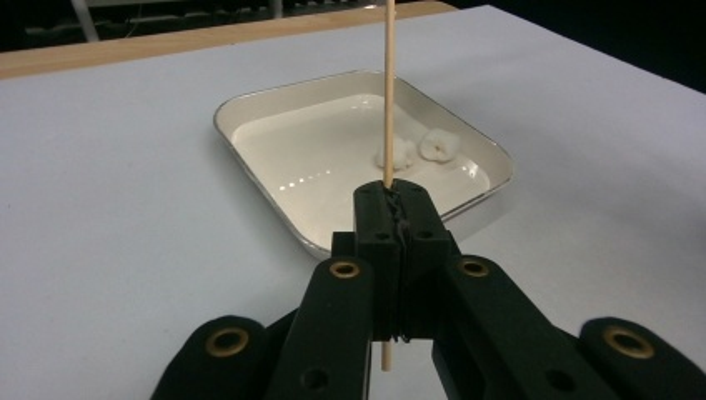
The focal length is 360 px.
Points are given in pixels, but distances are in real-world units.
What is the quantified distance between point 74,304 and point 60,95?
18.0 cm

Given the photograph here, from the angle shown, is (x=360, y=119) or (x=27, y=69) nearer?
(x=360, y=119)

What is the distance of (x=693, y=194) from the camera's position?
25.7 cm

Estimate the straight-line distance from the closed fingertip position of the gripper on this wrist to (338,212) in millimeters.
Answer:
90

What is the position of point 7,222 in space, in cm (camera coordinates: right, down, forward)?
(-16.8, 1.1, 17.5)

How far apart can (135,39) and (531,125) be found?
1.295 ft

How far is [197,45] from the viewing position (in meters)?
0.373

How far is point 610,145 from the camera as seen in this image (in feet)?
0.951

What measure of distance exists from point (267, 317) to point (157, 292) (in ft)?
0.165

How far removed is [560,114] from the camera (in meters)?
0.318

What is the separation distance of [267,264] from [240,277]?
0.54 inches

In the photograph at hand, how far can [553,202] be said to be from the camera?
0.761 feet

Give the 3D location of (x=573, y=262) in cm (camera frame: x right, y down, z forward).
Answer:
(12.2, 3.4, 19.8)

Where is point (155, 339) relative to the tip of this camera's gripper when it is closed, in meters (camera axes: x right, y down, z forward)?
(-0.089, 0.048, 0.030)

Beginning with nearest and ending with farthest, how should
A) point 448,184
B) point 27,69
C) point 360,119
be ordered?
point 448,184, point 360,119, point 27,69

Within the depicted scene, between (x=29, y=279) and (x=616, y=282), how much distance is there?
284 millimetres

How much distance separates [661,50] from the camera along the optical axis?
0.584m

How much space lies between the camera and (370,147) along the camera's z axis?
24.7 centimetres

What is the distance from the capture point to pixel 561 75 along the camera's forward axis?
0.379m

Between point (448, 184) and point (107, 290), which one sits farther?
point (448, 184)

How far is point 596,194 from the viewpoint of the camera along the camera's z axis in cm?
24.4

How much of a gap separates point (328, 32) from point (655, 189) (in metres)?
0.328

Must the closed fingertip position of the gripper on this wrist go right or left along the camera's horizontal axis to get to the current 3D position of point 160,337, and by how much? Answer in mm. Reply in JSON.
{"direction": "left", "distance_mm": 87}

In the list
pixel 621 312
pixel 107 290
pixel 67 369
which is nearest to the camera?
pixel 67 369

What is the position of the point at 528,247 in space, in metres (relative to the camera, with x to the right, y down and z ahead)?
(0.098, 0.026, 0.202)

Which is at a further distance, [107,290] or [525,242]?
[525,242]

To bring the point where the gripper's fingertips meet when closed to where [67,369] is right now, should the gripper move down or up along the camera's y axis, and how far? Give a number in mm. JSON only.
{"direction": "down", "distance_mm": 55}
